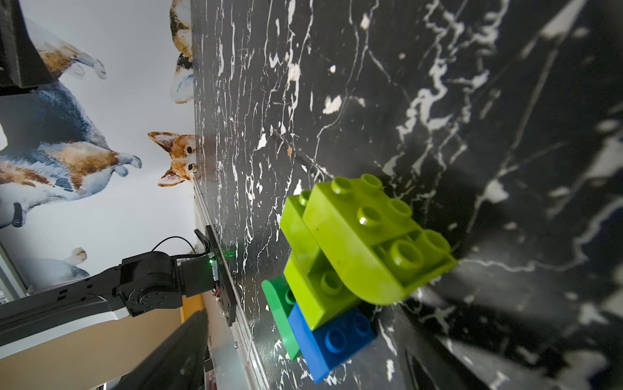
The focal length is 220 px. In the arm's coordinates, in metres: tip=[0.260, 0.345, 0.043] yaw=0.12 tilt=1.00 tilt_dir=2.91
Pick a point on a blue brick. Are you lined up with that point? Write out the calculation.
Blue brick: at (329, 344)
Where the gripper would land if lowered vertically: (309, 319)
Offset right in the image ≈ 0.007 m
Offset up in the image ≈ -0.010 m
Image right, in the arm's axes = (cos(yaw), sin(yaw)) = (cos(0.12), sin(0.12)) = (0.993, 0.120)
Image up, in the arm's axes = (-sin(yaw), cos(yaw)) = (-0.120, 0.993)
Move = offset right × image right + offset up × image up = 0.007 × (0.993, 0.120) + (-0.010) × (-0.120, 0.993) = (0.008, -0.009) m
New position = tip + move = (0.260, 0.345) + (0.008, -0.009) = (0.268, 0.336) m
Distance to move = √(0.008² + (-0.009)²) = 0.012 m
Lined up (within 0.02 m)? 0.012 < 0.02, so yes
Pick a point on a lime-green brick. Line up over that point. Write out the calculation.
Lime-green brick: at (386, 256)
Where the gripper would land if lowered vertically: (309, 319)
Offset right in the image ≈ 0.034 m
Offset up in the image ≈ 0.039 m
Image right, in the arm's axes = (cos(yaw), sin(yaw)) = (cos(0.12), sin(0.12)) = (0.993, 0.120)
Image up, in the arm's axes = (-sin(yaw), cos(yaw)) = (-0.120, 0.993)
Move = offset right × image right + offset up × image up = 0.034 × (0.993, 0.120) + 0.039 × (-0.120, 0.993) = (0.029, 0.043) m
New position = tip + move = (0.260, 0.345) + (0.029, 0.043) = (0.289, 0.388) m
Distance to move = √(0.029² + 0.043²) = 0.052 m
Already lined up (within 0.02 m)? 0.052 ≥ 0.02, so no
